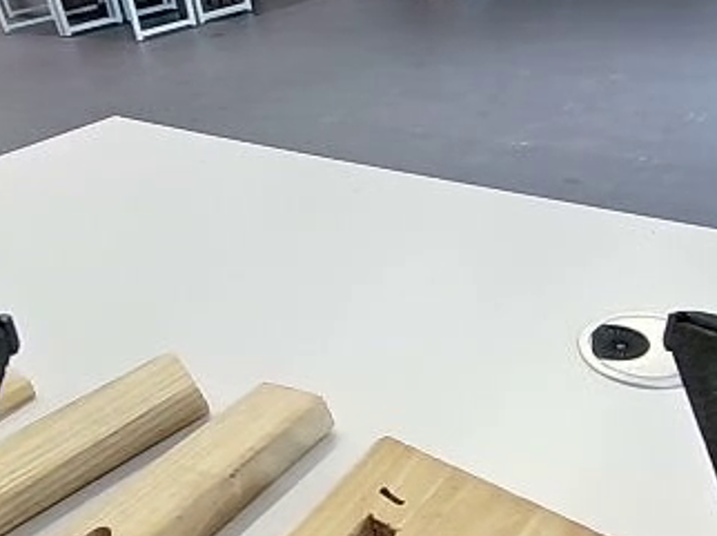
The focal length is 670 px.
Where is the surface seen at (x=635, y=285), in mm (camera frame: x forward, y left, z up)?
(370, -147, -10)

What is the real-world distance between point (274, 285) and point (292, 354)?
78 mm

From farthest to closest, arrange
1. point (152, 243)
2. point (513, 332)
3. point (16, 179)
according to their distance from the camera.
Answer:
point (16, 179), point (152, 243), point (513, 332)

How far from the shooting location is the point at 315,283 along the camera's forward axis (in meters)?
0.42

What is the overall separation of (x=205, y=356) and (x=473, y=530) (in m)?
0.20

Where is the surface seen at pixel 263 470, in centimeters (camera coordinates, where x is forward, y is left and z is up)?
(26.6, 3.8, -8.2)

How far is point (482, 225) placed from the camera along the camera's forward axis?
46.0cm

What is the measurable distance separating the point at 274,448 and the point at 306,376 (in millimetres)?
70

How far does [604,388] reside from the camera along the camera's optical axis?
303mm

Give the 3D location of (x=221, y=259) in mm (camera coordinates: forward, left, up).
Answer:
(465, 95, 6)

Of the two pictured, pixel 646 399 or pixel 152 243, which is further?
pixel 152 243

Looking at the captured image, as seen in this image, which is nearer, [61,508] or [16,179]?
[61,508]

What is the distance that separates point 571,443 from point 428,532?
9.0cm

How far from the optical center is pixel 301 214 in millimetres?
511

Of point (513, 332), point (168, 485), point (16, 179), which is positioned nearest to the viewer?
point (168, 485)

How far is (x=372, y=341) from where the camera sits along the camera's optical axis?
35.7 cm

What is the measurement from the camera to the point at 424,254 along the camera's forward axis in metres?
0.43

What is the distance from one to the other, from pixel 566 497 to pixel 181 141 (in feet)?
1.91

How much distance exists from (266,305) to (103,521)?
181mm

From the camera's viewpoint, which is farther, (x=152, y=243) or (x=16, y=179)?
(x=16, y=179)

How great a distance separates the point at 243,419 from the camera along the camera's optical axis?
282mm

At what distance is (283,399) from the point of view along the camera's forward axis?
11.46 inches

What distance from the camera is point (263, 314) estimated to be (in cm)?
39.4
